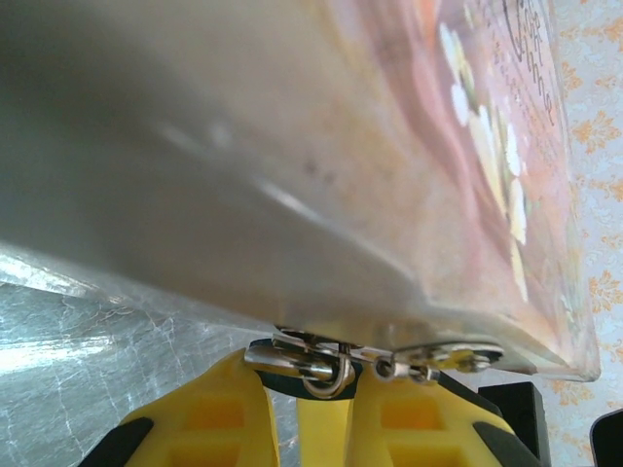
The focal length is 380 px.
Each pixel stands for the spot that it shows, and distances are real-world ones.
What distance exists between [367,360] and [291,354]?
0.050ft

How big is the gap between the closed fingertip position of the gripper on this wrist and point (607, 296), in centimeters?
59.0

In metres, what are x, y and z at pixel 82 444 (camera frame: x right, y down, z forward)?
(-0.103, 0.096, 0.174)

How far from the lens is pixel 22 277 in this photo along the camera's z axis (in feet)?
0.447

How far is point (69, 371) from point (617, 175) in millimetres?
650

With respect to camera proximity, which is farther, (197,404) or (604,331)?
(604,331)

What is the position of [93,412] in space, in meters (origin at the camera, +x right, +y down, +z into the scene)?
(-0.098, 0.082, 0.174)

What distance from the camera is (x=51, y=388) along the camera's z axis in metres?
0.157

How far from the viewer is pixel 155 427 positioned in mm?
61

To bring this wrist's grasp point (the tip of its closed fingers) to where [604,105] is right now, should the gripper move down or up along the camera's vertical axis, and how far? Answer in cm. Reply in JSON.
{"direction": "up", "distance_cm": 21.5}

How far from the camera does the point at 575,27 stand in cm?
55.7

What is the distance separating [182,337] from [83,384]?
49 millimetres

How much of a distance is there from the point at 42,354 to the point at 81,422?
4.2cm

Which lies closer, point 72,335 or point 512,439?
point 512,439

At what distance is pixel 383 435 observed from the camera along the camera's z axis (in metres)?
0.059

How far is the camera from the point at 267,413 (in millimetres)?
65

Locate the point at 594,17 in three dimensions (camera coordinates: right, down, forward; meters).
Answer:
(0.411, -0.310, 0.544)

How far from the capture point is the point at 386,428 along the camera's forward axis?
66 mm

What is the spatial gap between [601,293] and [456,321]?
1.958ft

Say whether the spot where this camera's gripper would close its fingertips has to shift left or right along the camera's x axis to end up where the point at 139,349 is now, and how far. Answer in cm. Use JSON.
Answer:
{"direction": "left", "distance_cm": 8.2}

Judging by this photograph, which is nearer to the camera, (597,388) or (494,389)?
(494,389)

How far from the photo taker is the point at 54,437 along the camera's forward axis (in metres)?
0.163

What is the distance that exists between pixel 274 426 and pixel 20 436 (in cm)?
14.8

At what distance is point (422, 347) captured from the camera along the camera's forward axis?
73 millimetres

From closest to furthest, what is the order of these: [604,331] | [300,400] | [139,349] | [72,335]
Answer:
[300,400] < [72,335] < [139,349] < [604,331]

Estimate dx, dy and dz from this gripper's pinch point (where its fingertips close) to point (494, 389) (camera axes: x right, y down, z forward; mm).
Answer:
(81, 33, 72)

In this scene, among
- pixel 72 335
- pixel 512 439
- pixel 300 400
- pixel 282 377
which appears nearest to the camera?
pixel 512 439
